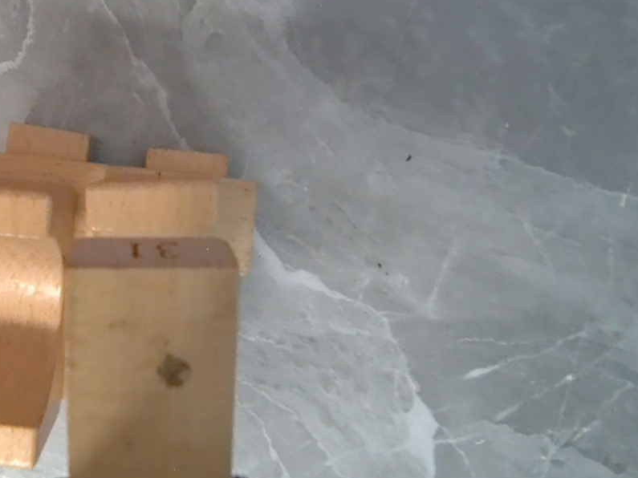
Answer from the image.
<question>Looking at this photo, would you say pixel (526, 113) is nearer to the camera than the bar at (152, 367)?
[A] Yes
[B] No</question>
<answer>[B]</answer>
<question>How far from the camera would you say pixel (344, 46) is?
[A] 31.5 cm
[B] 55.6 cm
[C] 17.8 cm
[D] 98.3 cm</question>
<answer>[C]</answer>
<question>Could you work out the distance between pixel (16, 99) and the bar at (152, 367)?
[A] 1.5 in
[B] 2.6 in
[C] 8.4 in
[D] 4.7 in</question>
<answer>[D]</answer>
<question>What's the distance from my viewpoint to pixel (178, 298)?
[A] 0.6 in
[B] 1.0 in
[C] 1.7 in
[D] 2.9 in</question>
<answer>[D]</answer>
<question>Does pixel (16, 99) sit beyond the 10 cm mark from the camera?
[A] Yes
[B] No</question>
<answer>[A]</answer>
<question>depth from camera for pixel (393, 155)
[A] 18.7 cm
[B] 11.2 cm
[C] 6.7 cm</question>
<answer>[A]</answer>
